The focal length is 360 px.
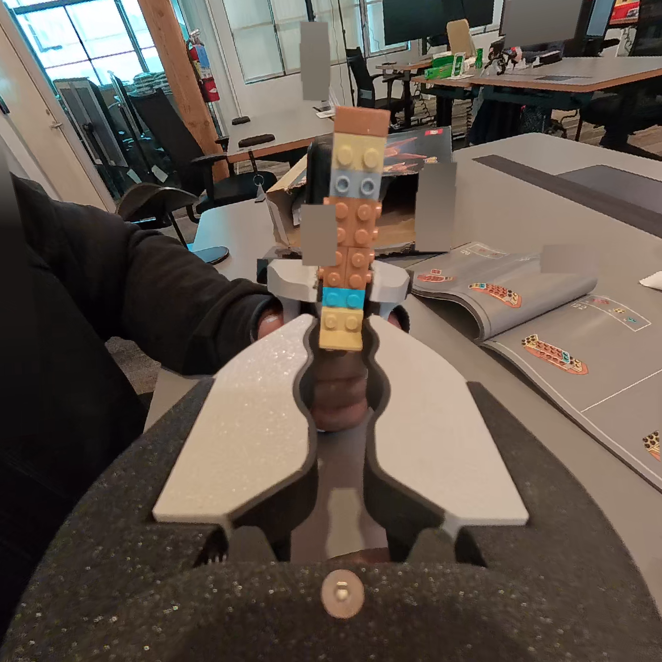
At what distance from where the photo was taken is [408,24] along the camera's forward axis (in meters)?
4.75

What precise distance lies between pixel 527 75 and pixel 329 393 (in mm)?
3027

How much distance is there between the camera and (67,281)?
0.34 m

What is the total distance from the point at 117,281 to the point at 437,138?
1.766 ft

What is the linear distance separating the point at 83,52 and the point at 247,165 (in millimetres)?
2411

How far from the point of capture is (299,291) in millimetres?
139

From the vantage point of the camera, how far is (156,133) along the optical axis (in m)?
1.96

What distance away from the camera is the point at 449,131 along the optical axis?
0.63m

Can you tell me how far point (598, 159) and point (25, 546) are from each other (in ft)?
2.80

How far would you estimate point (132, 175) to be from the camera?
177.2 centimetres

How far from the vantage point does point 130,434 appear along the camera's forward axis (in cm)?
30.8

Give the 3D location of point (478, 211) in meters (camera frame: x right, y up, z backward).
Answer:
(0.220, 0.176, -0.536)

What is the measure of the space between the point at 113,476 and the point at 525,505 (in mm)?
78

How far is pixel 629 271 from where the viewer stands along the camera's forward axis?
1.176 feet

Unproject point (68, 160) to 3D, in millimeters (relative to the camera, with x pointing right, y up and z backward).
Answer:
(-2386, 1546, -3440)

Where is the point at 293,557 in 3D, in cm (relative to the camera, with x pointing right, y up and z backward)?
(-2.1, -13.3, -20.5)

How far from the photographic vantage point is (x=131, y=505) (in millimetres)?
64

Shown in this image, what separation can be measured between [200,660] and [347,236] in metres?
0.11
